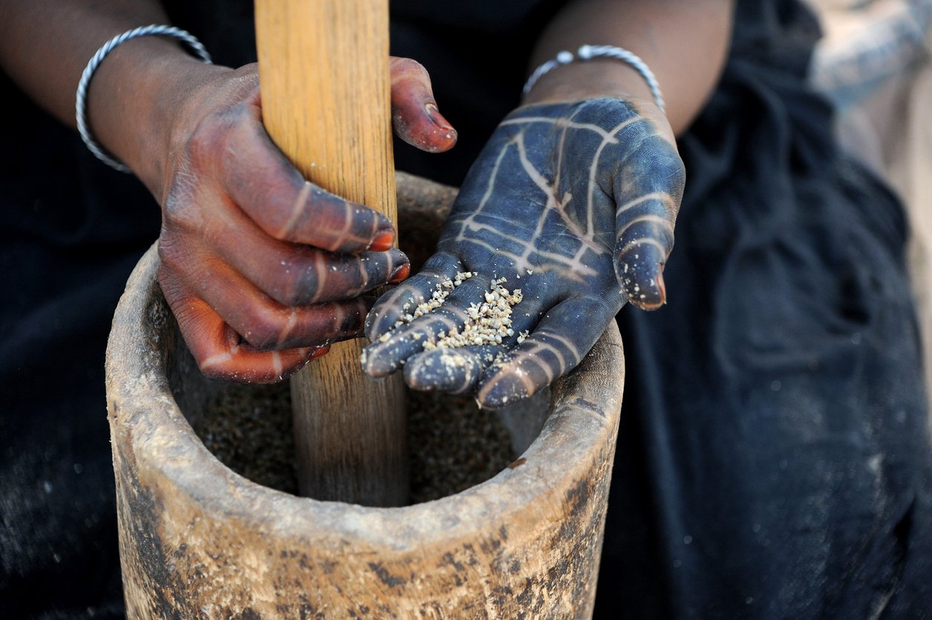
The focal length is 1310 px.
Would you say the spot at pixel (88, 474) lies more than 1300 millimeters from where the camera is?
no
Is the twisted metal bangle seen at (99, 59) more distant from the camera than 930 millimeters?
no
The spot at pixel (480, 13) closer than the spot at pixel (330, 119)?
no
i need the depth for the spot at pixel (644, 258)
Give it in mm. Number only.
448
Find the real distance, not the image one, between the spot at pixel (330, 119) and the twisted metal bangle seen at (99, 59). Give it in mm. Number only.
164
